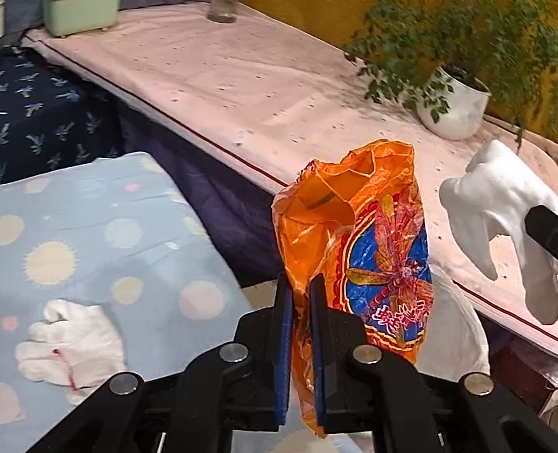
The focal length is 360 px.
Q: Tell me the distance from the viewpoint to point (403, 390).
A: The camera is 6.6 cm from point (403, 390).
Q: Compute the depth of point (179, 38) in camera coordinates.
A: Roughly 80.0 cm from the viewpoint.
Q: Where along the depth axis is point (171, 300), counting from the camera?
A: It's about 35.7 cm away.
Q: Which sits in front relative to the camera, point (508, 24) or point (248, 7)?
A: Looks like point (508, 24).
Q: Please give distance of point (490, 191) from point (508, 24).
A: Around 63.4 cm, point to point.
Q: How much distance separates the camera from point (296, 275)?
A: It's 11.5 cm away.
